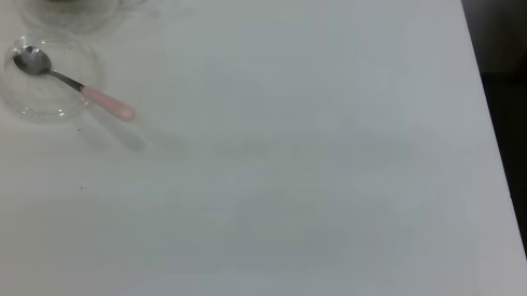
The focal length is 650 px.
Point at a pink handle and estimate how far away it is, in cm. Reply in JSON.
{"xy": [113, 106], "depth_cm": 53.2}
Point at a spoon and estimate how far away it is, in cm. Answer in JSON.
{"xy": [30, 59], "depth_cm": 56.0}
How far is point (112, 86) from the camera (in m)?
0.56
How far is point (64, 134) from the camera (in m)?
0.53
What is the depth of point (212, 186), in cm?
51.5
